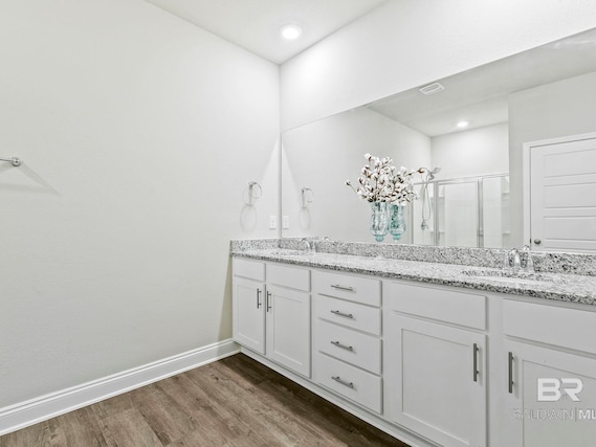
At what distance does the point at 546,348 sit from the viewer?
104 cm

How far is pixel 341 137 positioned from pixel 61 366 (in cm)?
232

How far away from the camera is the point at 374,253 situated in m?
2.16

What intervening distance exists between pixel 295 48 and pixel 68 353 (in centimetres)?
271

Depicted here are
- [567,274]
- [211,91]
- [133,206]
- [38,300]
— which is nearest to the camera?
[567,274]

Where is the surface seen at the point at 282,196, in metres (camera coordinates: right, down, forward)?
(-0.14, -0.25, 2.93)

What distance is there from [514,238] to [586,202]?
1.06ft

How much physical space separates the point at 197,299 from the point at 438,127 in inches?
80.6

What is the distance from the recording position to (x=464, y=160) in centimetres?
179

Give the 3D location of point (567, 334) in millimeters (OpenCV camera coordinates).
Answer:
(875, 361, 992)

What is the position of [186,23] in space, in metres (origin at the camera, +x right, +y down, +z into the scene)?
(-0.81, -1.47, 2.32)

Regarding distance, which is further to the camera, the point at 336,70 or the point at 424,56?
the point at 336,70

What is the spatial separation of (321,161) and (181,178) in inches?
43.6

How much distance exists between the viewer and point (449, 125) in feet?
6.09

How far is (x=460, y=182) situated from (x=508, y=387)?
1108 millimetres

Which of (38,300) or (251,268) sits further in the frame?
(251,268)

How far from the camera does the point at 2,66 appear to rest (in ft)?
5.40

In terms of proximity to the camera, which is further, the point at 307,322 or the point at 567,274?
the point at 307,322

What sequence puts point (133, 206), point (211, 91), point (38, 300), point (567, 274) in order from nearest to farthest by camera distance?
point (567, 274) → point (38, 300) → point (133, 206) → point (211, 91)

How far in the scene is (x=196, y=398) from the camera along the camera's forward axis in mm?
1919

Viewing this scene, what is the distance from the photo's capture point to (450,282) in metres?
1.25

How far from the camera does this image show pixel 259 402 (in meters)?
1.85

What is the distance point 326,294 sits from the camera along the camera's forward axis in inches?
70.2
